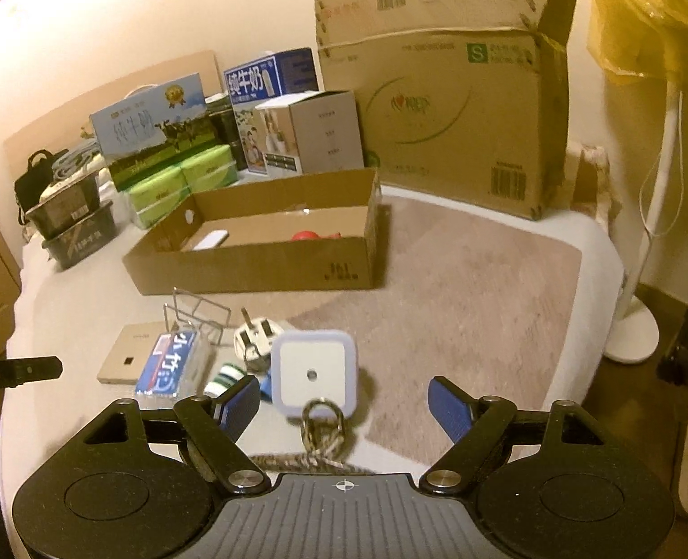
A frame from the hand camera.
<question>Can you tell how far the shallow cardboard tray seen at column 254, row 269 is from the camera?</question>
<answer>About 0.367 meters.</answer>
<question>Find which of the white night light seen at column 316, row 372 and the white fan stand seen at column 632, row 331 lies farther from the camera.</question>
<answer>The white fan stand.</answer>
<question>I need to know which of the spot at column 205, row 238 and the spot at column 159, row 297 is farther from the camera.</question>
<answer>The spot at column 205, row 238.</answer>
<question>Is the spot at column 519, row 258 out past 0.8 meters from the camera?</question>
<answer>No.</answer>
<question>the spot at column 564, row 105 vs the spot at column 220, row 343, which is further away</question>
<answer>The spot at column 564, row 105.</answer>
